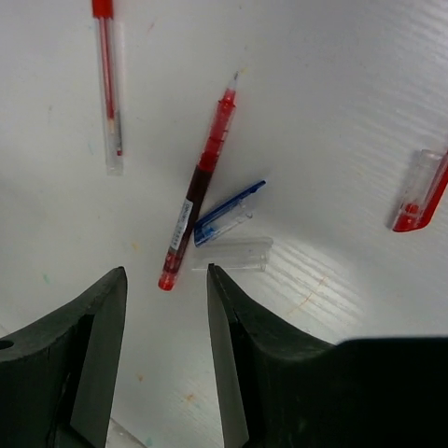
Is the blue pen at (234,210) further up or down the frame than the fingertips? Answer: up
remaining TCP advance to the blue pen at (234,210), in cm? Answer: 4.9 cm
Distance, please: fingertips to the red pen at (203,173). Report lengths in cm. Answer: 6.4 cm
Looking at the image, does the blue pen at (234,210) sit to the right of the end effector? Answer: yes
